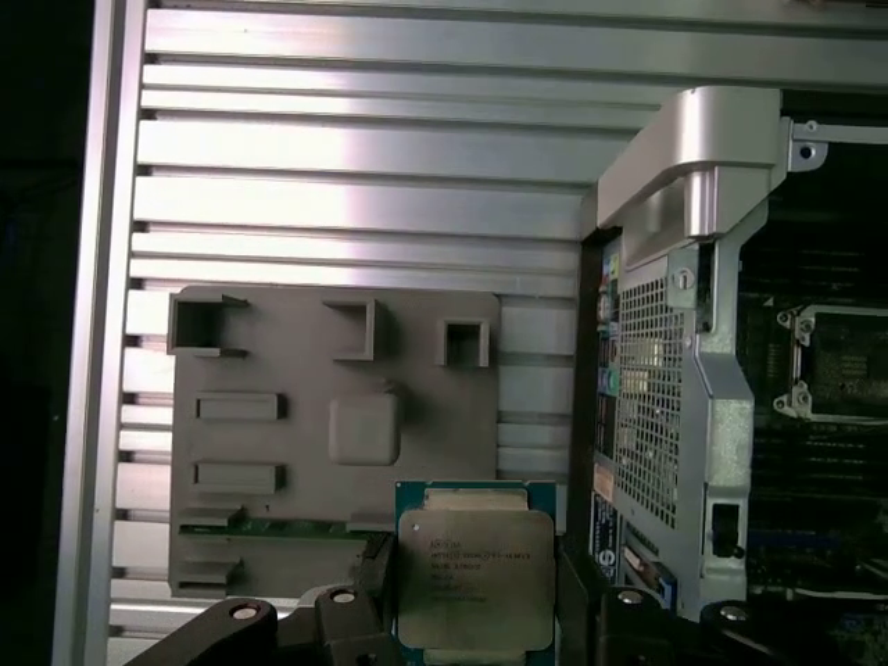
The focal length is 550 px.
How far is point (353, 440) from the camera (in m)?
0.229
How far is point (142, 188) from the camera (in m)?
0.381
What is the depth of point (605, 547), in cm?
35.2
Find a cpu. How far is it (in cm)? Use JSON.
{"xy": [475, 569], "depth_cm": 14.9}
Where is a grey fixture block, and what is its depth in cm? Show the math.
Pixel: (335, 418)
Edges: (329, 430), (398, 430)
Span in the image = 398 - 329 = 69 px
Physical span ~ 2.9 cm
Distance from the camera = focal length * physical span / span in the image = 550 * 2.9 / 69 = 23.1 cm
